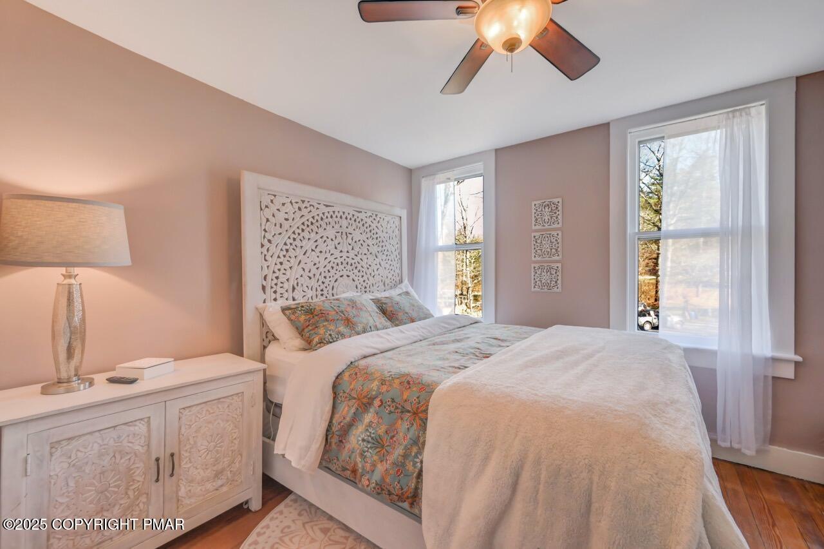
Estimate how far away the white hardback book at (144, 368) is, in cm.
146.4
